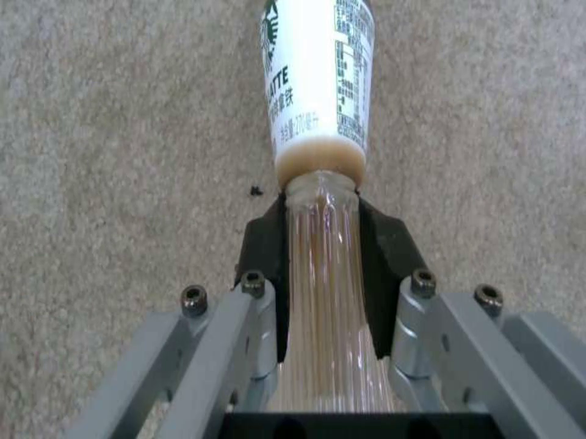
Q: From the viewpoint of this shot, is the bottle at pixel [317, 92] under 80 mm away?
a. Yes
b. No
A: b
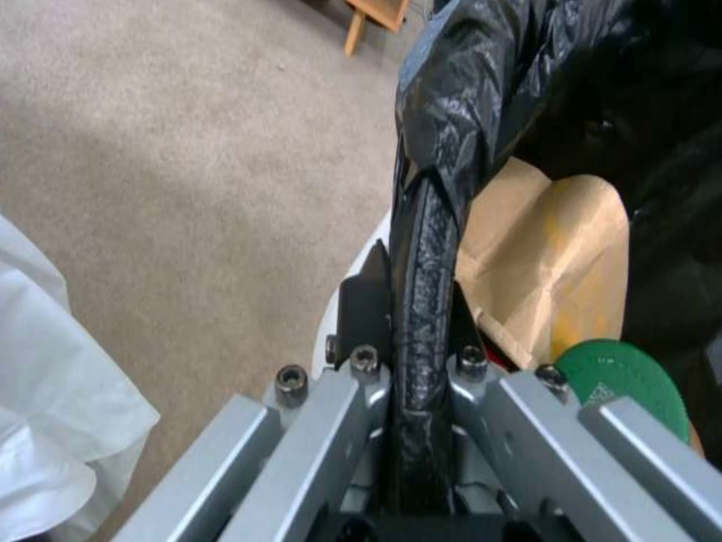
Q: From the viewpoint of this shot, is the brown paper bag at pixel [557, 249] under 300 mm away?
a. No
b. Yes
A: b
